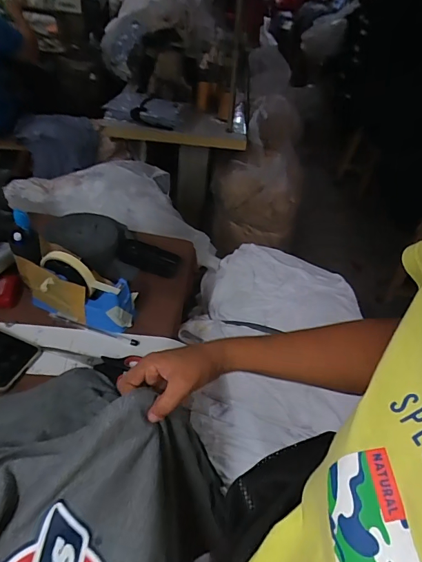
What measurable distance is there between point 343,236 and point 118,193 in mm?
1404

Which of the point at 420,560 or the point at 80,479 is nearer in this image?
the point at 420,560

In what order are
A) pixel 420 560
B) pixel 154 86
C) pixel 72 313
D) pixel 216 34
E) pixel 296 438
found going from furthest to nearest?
pixel 216 34, pixel 154 86, pixel 296 438, pixel 72 313, pixel 420 560

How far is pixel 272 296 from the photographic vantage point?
841 millimetres

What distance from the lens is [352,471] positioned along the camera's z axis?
204mm

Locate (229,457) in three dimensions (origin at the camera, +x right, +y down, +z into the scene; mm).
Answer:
(32, 294, 649)

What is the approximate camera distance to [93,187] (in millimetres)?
899

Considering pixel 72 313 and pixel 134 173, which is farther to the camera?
pixel 134 173

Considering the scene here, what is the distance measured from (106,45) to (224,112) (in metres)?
0.624

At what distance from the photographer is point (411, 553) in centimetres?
17.3

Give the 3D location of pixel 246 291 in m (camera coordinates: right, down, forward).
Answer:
(0.077, 0.023, 0.838)

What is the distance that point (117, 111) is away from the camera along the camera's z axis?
133.4 centimetres

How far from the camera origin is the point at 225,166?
4.552ft

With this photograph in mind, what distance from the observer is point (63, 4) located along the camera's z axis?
1.708 m

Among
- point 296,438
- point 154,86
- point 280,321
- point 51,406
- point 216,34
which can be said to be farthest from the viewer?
point 216,34

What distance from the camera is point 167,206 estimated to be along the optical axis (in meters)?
0.980

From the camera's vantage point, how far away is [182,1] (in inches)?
53.84

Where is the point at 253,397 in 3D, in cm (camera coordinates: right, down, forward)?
(7.4, 20.2, 67.6)

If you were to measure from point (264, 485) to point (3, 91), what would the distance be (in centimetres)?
194.4

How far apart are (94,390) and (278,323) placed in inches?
16.81

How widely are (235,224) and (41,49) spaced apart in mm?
1192

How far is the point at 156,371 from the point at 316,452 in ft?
0.599

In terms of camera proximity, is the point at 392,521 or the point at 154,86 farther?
the point at 154,86
